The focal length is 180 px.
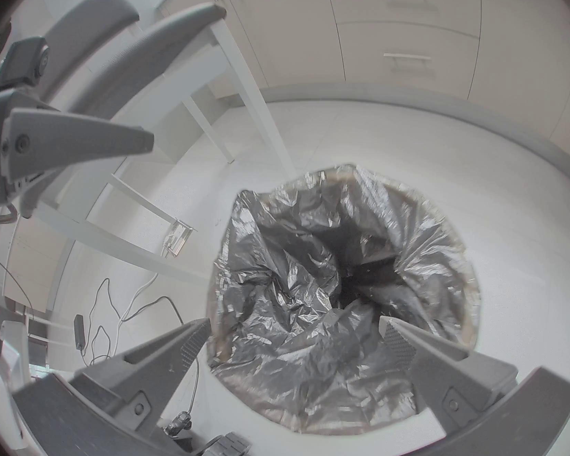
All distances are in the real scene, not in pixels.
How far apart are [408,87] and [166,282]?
1093 mm

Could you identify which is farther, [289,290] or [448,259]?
[289,290]

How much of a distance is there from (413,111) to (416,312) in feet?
2.573

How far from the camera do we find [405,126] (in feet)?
1.641

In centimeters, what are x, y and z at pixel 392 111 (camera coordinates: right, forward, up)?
(42.1, 55.4, 46.3)

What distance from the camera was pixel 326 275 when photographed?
0.656ft

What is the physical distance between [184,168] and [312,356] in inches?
38.07

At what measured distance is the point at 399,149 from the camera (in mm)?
465

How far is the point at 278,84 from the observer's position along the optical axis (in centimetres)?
69.9

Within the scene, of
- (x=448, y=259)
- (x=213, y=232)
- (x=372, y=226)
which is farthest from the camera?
(x=213, y=232)

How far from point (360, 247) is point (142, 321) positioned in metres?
0.718

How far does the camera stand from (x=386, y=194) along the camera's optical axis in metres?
0.147

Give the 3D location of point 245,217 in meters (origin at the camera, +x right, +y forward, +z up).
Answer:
(-0.041, 0.178, 0.011)

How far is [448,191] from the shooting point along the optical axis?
1.167ft

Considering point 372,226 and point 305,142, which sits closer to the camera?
point 372,226

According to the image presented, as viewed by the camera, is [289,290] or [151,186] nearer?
[289,290]

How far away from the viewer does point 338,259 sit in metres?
0.209

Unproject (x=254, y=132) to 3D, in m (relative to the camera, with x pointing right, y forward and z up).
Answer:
(-0.144, 0.760, 0.444)

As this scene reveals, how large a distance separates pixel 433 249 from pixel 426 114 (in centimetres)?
74.0

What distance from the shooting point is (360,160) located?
0.490 meters

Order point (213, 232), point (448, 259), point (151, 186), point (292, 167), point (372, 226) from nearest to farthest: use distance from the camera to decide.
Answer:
point (448, 259) → point (372, 226) → point (292, 167) → point (213, 232) → point (151, 186)

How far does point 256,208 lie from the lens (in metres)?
0.181

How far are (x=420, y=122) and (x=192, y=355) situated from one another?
2.700 ft
